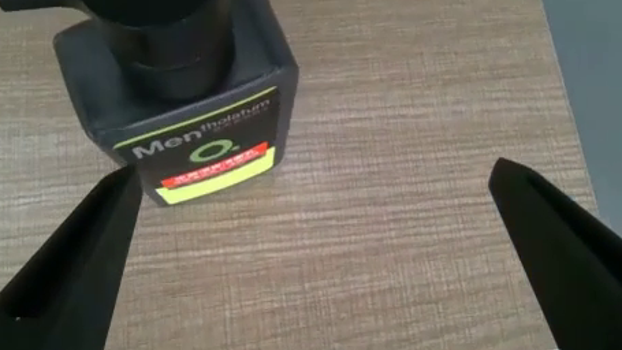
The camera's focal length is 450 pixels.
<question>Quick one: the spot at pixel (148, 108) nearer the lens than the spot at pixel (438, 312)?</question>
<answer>yes</answer>
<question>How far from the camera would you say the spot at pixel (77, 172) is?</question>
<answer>around 20.1 cm</answer>
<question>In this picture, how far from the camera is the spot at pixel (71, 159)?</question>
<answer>around 20.2 cm</answer>
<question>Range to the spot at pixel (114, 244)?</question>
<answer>around 9.4 cm</answer>
